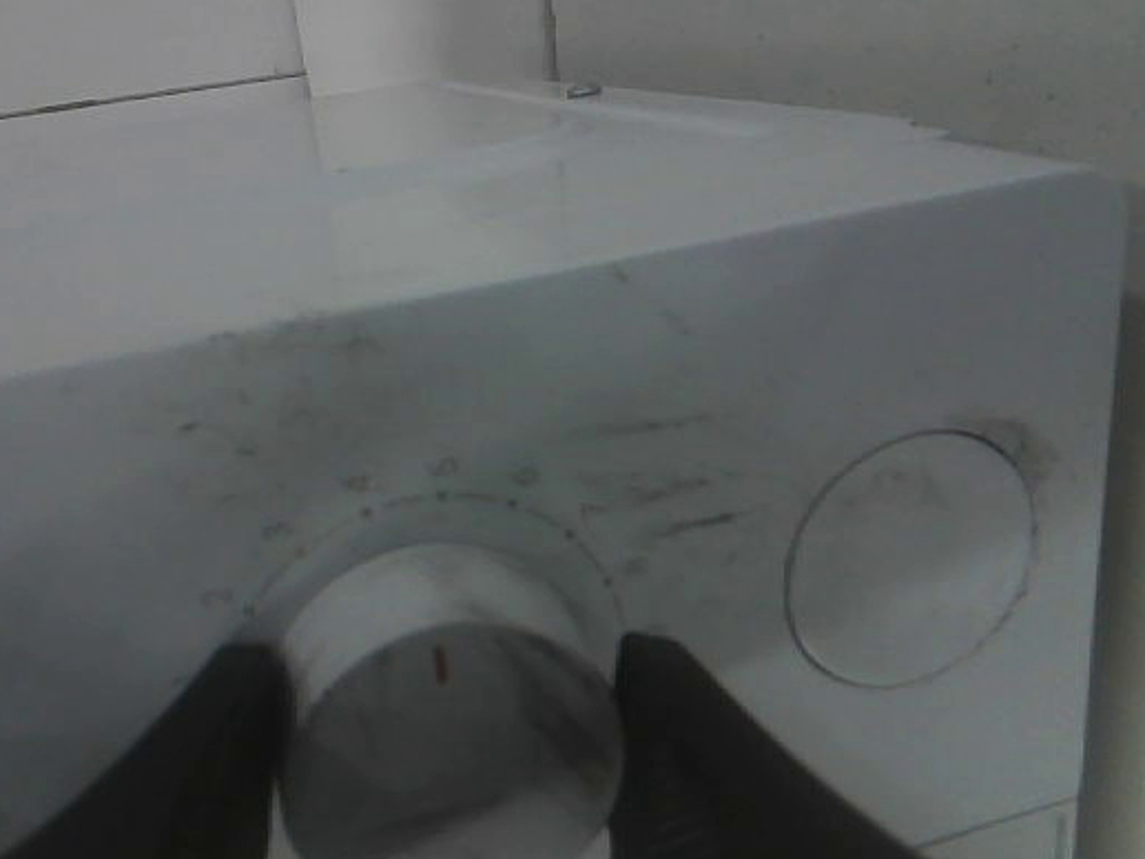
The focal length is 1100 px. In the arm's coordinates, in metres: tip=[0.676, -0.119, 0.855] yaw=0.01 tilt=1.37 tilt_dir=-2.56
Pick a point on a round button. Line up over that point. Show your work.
Round button: at (906, 559)
Going straight down, the gripper lands at: (437, 722)
Error right in the picture ≈ -0.010 m, after correcting for the viewing angle (in raw pixels, the point is right of the landing spot)
Error up in the picture ≈ -0.006 m, after correcting for the viewing angle (in raw pixels, the point is above the landing spot)
Picture right, in the arm's axes = (cos(yaw), sin(yaw)) = (cos(0.01), sin(0.01)) = (1.000, 0.010)
Picture up, in the arm's axes = (-sin(yaw), cos(yaw)) = (-0.010, 1.000)
Move = error right × picture right + error up × picture up = -0.010 × (1.000, 0.010) + (-0.006) × (-0.010, 1.000) = (-0.010, -0.006) m
New position = tip + move = (0.676, -0.119) + (-0.010, -0.006) = (0.666, -0.125) m
Distance to move = √((-0.010)² + (-0.006)²) = 0.012 m
Lined up before moving (within 0.02 m)? 0.012 < 0.02, so yes
